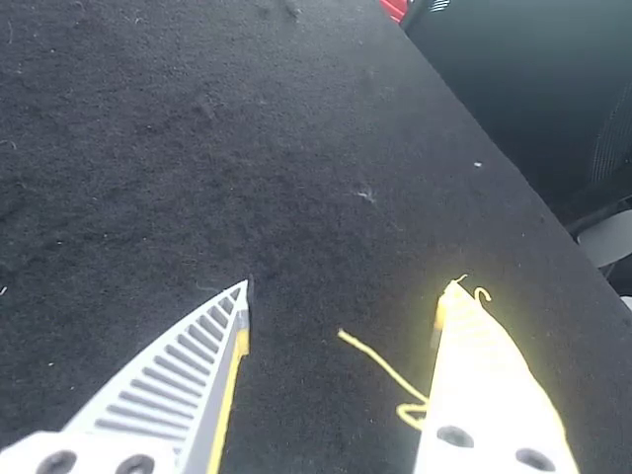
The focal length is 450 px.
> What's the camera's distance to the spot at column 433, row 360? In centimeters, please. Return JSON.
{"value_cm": 25}
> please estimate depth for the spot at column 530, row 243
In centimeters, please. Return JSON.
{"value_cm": 36}
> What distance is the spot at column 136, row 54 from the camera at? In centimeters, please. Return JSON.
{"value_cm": 26}
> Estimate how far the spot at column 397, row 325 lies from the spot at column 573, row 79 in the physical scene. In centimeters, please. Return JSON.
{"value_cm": 45}
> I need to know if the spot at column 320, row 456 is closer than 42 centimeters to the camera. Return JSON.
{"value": true}
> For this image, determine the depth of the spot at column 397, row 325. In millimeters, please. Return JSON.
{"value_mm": 255}
